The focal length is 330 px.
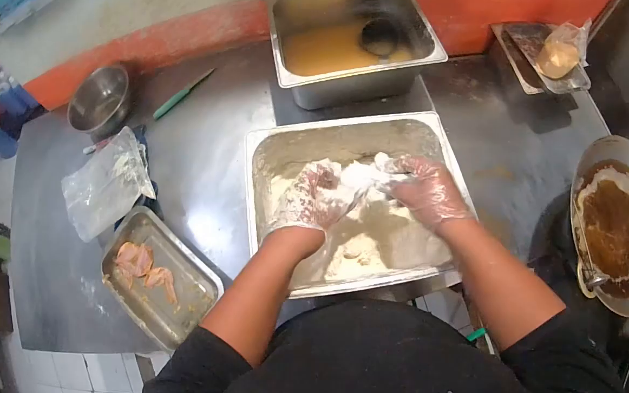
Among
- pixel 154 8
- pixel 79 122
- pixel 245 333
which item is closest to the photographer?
pixel 245 333

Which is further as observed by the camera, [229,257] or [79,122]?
[79,122]

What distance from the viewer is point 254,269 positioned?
1.277ft

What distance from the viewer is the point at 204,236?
637 mm

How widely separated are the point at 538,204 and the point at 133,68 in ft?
3.975

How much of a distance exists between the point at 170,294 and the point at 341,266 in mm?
350

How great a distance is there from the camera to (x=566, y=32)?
2.108ft

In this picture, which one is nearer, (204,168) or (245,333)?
(245,333)

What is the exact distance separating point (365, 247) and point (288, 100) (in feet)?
1.204

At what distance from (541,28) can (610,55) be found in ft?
1.387

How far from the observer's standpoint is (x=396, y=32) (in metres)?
0.676

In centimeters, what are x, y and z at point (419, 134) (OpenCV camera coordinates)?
(17.9, -10.6, 54.5)

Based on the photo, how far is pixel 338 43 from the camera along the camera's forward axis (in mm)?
722

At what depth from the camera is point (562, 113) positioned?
0.882 metres

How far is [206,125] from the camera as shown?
73.5cm

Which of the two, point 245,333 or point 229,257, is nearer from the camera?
point 245,333

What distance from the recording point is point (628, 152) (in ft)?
2.037

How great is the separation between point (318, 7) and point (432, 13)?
1.310 feet

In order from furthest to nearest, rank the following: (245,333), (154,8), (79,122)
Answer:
(79,122), (154,8), (245,333)

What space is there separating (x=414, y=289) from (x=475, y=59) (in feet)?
2.611

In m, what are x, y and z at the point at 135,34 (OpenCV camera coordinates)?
(-0.451, -0.367, 0.653)

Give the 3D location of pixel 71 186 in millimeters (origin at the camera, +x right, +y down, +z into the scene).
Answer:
(-591, -3, 647)

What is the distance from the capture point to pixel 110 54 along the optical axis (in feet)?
2.218
